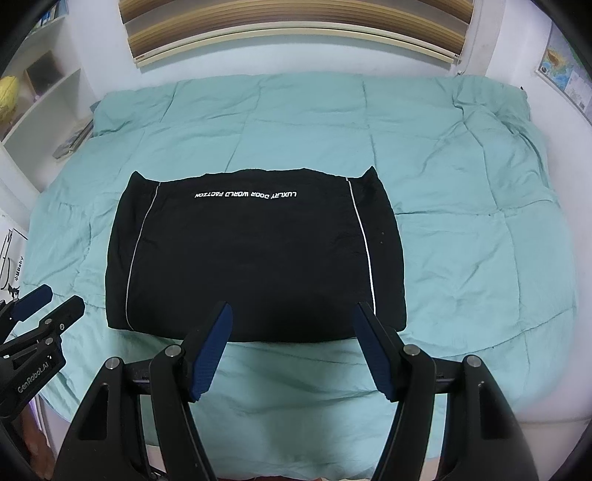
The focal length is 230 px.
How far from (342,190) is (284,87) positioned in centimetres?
48.6

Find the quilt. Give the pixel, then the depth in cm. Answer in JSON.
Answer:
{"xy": [481, 241], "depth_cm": 40.5}

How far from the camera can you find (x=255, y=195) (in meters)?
0.42

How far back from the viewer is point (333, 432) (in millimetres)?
252

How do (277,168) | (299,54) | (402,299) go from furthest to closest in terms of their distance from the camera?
(299,54), (277,168), (402,299)

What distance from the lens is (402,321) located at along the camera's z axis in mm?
330

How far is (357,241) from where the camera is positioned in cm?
39.5

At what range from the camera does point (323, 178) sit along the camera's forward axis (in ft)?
1.50

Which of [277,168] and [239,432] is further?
[277,168]

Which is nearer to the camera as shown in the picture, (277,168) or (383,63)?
(277,168)

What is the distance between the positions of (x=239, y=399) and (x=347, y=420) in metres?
0.16

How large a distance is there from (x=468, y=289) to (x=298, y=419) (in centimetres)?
40.3

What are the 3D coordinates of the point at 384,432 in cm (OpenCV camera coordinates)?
(14.2, 28.7, 24.6)

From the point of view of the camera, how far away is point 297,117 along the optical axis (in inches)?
22.66

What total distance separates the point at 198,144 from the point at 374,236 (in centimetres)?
49.2

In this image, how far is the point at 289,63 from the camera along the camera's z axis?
664mm

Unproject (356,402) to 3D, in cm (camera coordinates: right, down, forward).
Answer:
(9.4, 22.9, 27.3)

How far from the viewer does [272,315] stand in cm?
33.3
